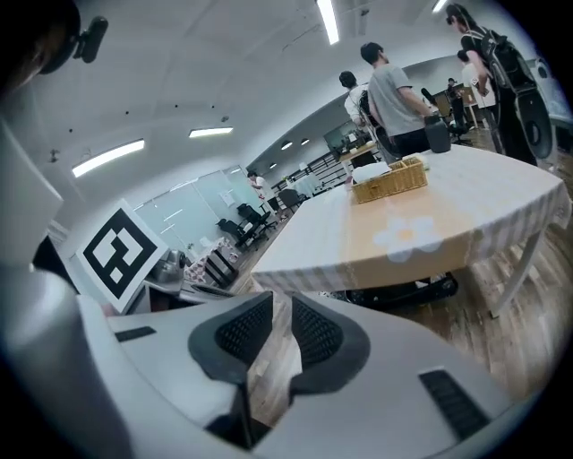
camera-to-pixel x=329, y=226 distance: 0.528 metres
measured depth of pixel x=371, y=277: 0.312 metres
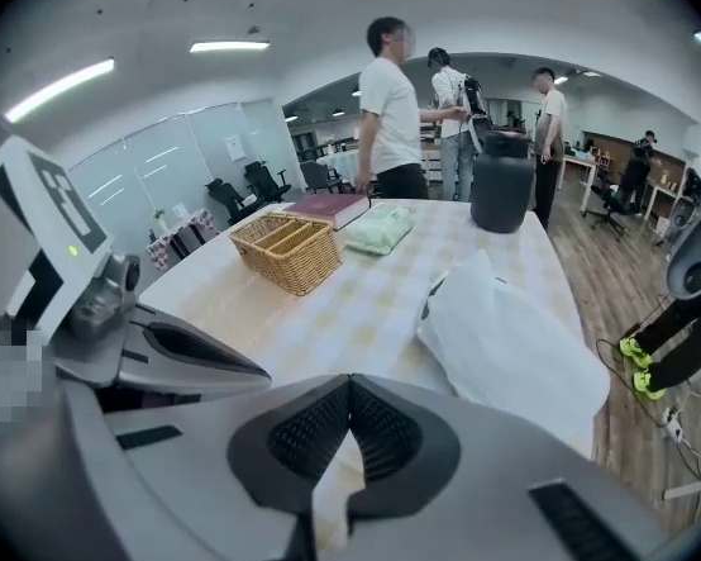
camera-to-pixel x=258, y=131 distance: 2.955 metres
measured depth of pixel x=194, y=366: 0.083 metres
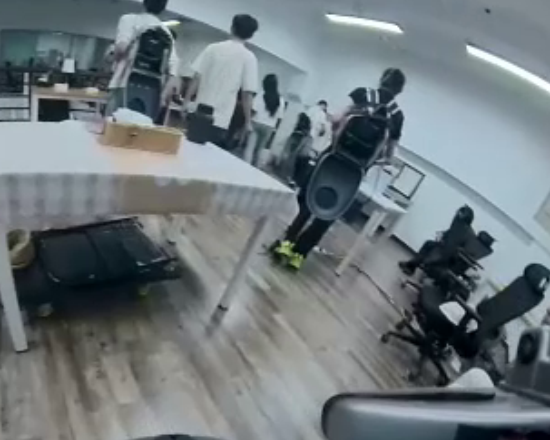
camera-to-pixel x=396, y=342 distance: 2.213 metres
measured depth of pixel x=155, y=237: 1.882 metres
